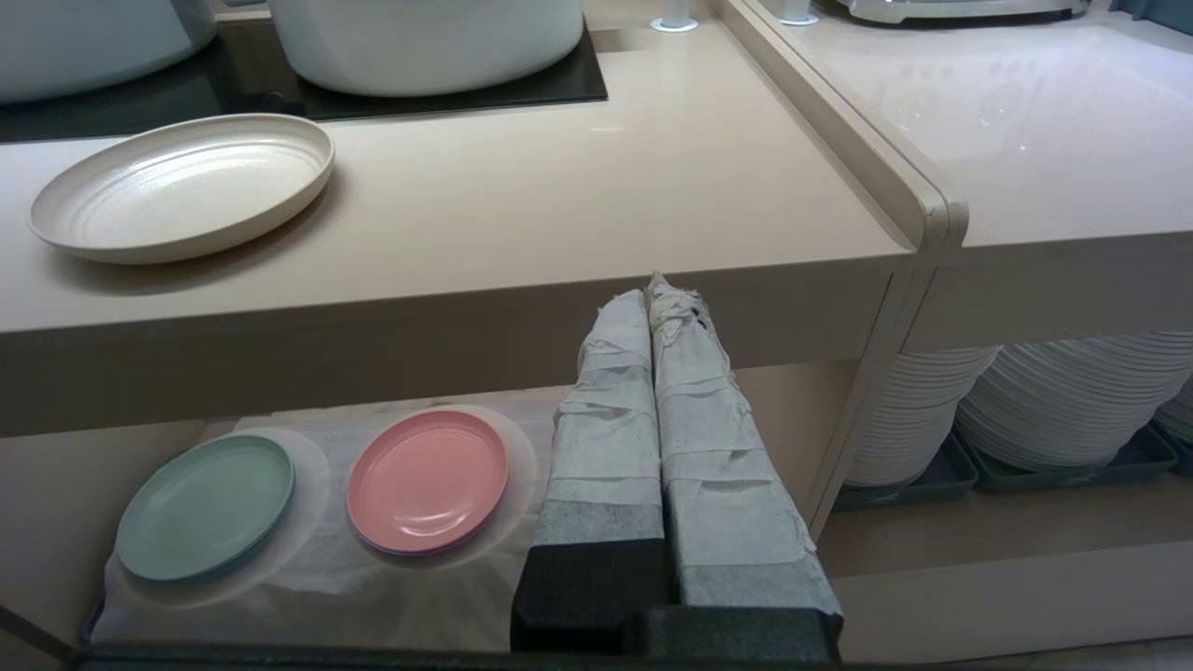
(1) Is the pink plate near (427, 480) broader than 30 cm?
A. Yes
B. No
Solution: B. No
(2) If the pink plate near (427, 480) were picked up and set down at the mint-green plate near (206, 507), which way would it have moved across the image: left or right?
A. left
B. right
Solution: A. left
